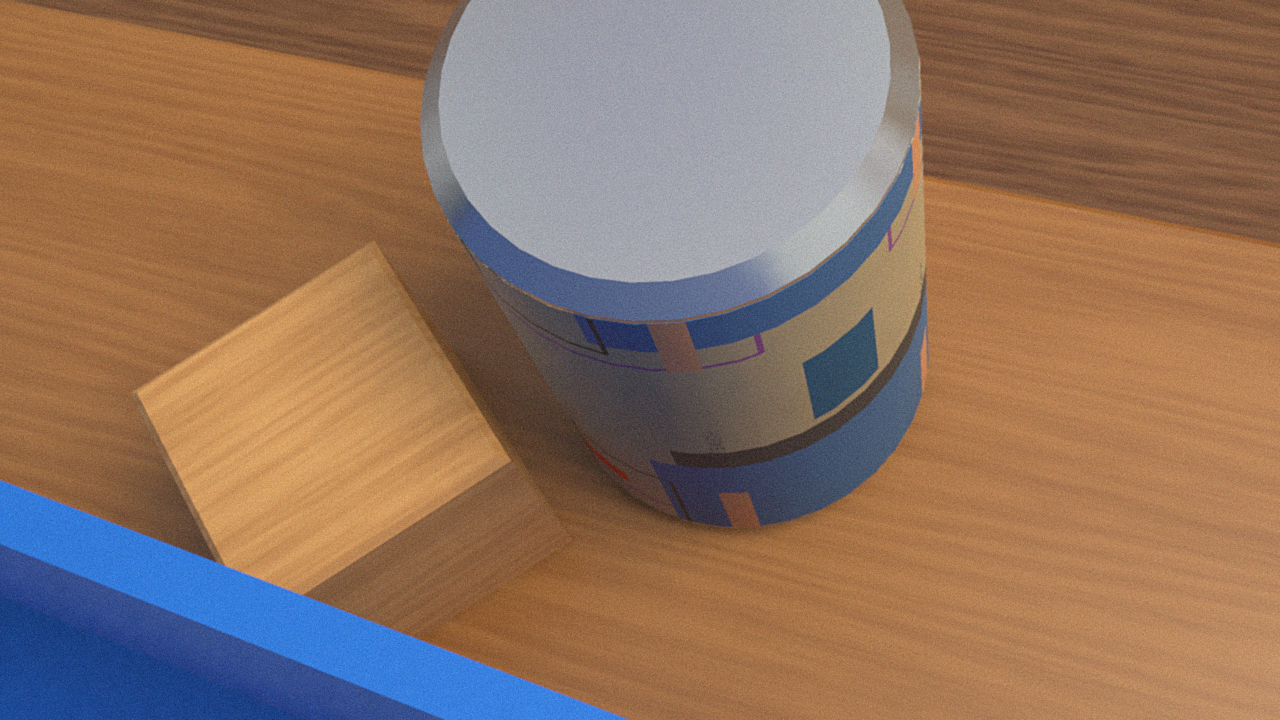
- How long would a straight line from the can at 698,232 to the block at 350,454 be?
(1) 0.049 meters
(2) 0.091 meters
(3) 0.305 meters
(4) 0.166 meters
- (2) 0.091 meters
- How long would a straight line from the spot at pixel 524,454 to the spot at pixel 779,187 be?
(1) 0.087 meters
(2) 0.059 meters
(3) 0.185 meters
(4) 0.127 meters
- (4) 0.127 meters
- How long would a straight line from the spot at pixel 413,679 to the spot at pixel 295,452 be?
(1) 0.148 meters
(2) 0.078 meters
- (1) 0.148 meters
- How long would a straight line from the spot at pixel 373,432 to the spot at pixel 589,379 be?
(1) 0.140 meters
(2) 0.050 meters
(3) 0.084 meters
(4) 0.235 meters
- (2) 0.050 meters
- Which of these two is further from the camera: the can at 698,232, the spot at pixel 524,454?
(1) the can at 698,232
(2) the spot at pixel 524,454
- (2) the spot at pixel 524,454
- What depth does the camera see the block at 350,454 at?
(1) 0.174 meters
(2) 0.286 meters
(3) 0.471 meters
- (2) 0.286 meters
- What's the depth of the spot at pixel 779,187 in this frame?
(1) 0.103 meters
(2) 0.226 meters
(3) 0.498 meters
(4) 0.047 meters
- (2) 0.226 meters
